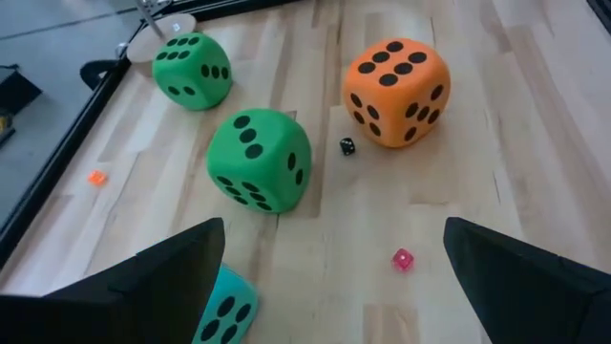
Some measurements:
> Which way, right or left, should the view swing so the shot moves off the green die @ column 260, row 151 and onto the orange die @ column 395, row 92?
Right
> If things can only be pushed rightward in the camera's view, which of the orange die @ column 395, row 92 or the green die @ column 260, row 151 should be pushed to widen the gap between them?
The orange die
